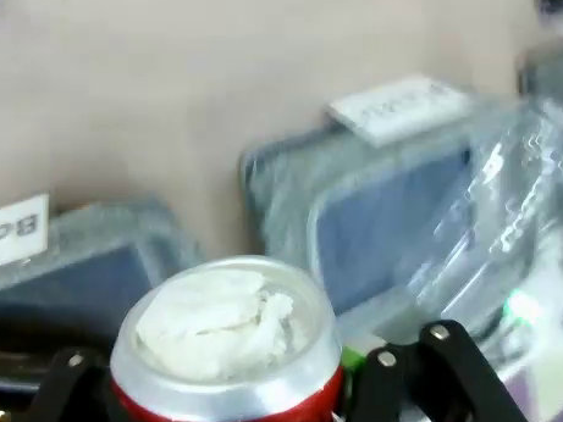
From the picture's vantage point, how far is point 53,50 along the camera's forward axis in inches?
11.18

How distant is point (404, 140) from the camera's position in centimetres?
31.8

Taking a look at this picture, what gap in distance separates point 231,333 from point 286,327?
0.041ft

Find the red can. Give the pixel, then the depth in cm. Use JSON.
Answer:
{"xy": [220, 340], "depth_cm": 9.4}

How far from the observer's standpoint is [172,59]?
0.322 metres

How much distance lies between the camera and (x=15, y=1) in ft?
0.859

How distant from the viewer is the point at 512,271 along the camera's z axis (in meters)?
0.461

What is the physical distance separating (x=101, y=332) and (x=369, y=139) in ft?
0.893

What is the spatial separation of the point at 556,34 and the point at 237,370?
63.0 cm

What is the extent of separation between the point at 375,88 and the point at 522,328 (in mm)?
634

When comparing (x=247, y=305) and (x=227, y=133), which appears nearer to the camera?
(x=247, y=305)

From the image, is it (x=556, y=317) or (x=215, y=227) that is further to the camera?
(x=556, y=317)

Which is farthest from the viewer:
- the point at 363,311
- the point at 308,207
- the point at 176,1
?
the point at 363,311

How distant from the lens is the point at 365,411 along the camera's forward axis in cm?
8.6

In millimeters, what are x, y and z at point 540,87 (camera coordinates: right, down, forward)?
(308, -142, 447)

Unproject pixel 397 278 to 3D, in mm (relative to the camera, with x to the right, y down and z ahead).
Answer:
(124, 72, 458)

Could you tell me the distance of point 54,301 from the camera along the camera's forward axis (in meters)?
0.325

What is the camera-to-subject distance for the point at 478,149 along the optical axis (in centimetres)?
44.8
